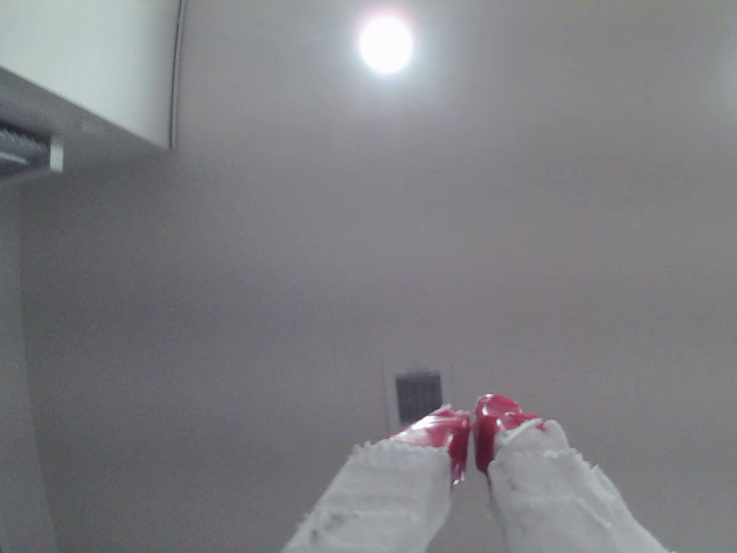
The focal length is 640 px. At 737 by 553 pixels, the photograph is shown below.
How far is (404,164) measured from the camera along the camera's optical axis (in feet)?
2.83

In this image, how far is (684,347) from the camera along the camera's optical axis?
0.80 m

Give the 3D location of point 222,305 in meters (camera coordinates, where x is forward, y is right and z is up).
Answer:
(0.922, -0.219, -0.043)

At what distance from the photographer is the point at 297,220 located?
35.25 inches

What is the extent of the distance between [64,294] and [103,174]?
8.78 inches

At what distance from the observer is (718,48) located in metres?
0.76

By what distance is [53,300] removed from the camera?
0.99m

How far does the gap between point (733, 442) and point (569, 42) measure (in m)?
0.65

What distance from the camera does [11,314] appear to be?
0.99m

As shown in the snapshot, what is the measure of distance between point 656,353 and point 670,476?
0.649 feet

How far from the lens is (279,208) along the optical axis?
0.90 m

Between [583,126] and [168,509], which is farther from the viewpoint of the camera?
[168,509]

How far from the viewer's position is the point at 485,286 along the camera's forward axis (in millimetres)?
849

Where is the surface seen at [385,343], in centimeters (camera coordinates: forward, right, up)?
(87.8, 2.3, -9.3)

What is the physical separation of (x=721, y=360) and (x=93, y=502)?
3.590 feet

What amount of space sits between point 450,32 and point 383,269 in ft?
1.17

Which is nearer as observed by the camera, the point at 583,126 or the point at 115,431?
the point at 583,126

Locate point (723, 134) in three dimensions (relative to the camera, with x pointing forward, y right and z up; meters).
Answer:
(0.773, 0.511, 0.213)

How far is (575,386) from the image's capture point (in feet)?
2.73

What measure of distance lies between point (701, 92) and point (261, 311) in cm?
72.6
